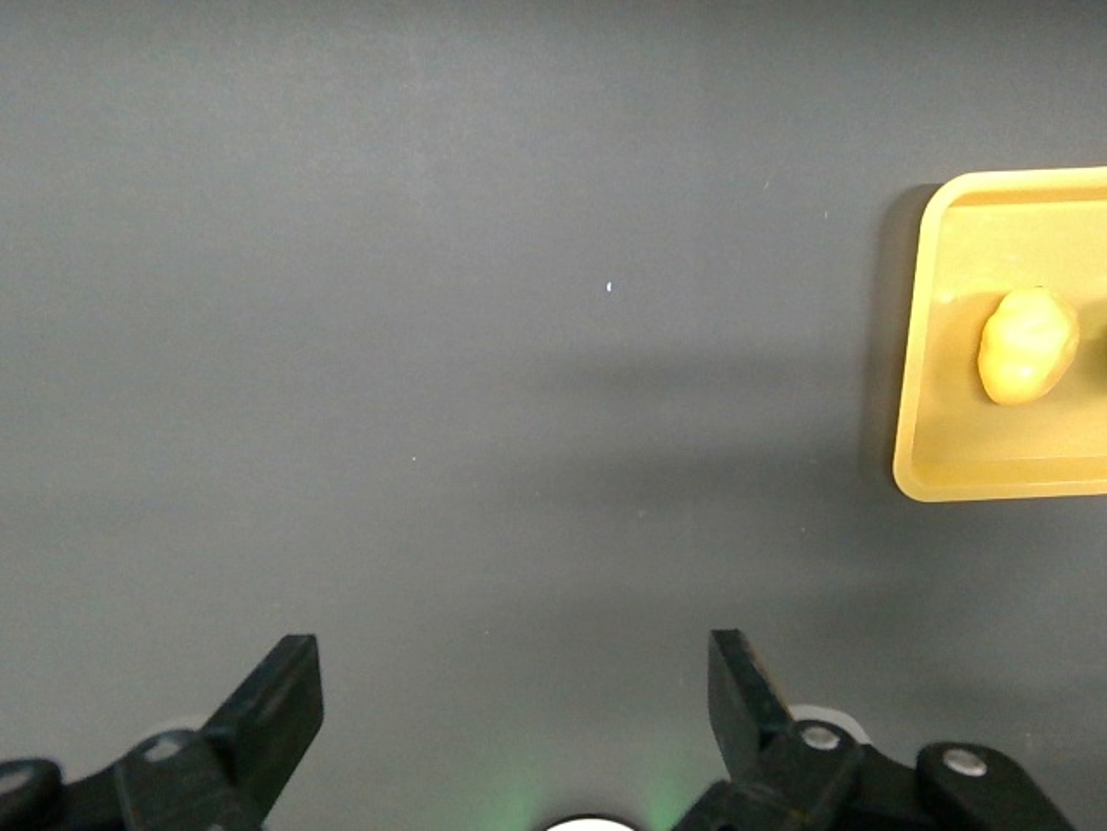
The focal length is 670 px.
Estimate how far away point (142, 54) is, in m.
0.483
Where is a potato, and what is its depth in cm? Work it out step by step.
Pixel: (1024, 343)
Edge pixels: (987, 321), (1061, 376)
Size in pixels = sqrt((1061 - 987)^2 + (376 - 321)^2) = 92 px
Real size ≈ 6.7 cm
Depth = focal length * real size / size in pixels = 670 * 6.7 / 92 = 48.8 cm
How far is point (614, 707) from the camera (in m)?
0.660
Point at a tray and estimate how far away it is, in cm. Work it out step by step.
Pixel: (915, 347)
Edge pixels: (998, 172), (998, 499)
Size in pixels = 499 - 172 = 327 px
Real size ≈ 26.9 cm
Depth = focal length * real size / size in pixels = 670 * 26.9 / 327 = 55.1 cm
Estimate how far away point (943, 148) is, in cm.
51.1
